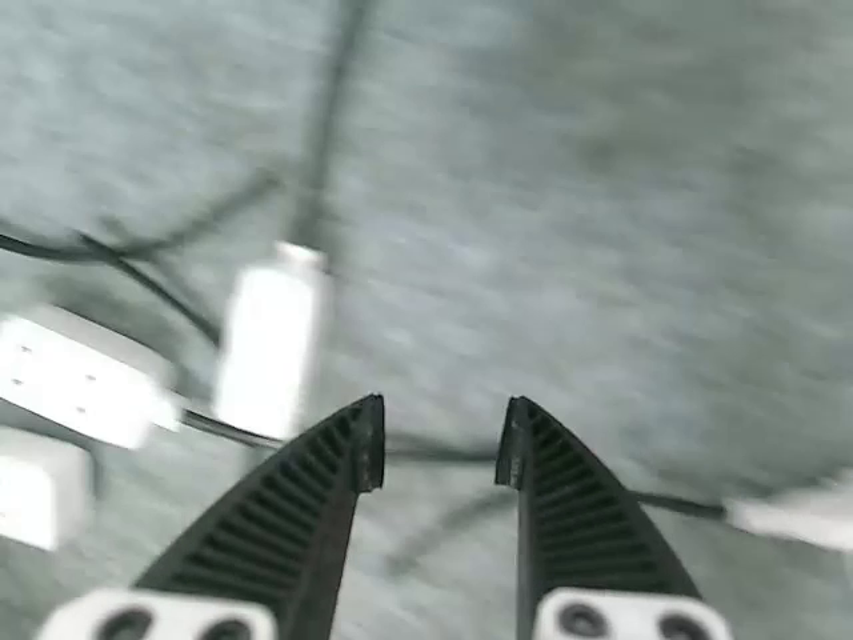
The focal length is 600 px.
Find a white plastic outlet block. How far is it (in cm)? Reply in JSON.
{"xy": [45, 472], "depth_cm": 19.9}
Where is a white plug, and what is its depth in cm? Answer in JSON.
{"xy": [280, 296], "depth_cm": 17.8}
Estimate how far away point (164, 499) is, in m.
0.222
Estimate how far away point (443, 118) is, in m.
0.187
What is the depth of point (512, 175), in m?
0.189
